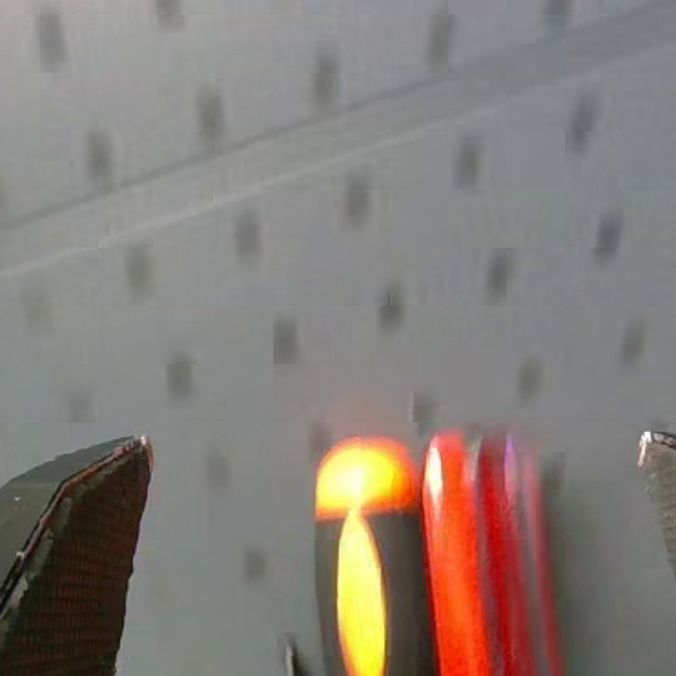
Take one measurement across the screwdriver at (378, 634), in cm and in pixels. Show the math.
Actual span ≈ 2.3 cm
Edge pixels: (322, 639), (433, 630)
Apparent span = √((433 − 322)² + (639 − 630)²) = 111 px
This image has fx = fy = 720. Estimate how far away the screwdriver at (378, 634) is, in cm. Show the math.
Depth = focal length × actual span ÷ apparent span = 720 × 2.3 ÷ 111 = 14.9 cm
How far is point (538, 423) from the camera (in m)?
0.18
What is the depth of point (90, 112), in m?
0.16
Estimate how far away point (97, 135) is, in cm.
16.2
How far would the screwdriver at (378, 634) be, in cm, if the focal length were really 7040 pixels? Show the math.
Depth = focal length × actual span ÷ apparent span = 7040 × 2.3 ÷ 111 = 145.9 cm
